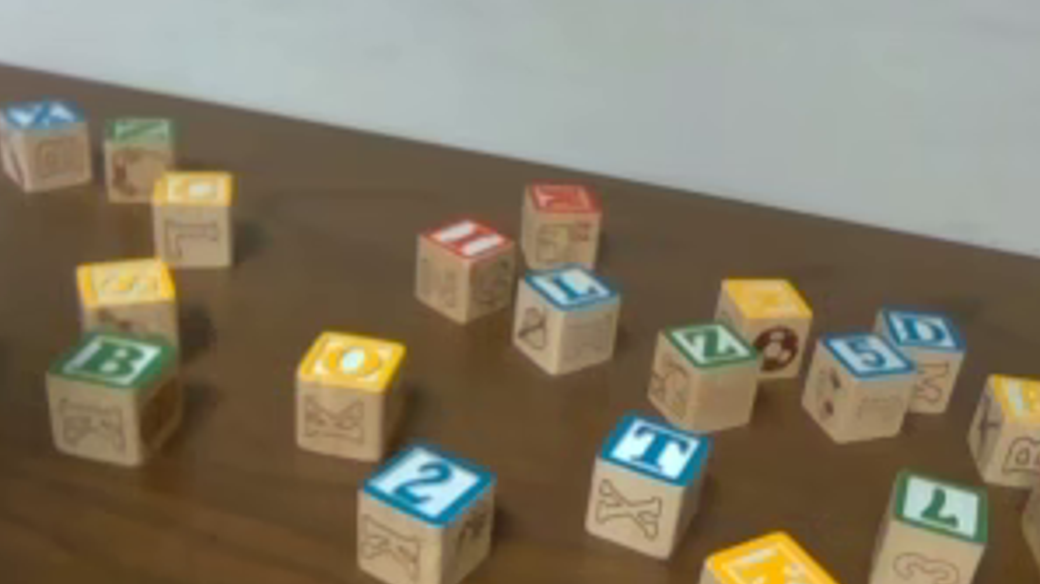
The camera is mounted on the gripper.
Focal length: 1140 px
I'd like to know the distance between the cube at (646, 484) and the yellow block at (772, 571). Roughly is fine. 53 millimetres.
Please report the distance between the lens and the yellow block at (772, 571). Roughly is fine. 315 millimetres.
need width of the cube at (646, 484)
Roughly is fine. 32 millimetres.
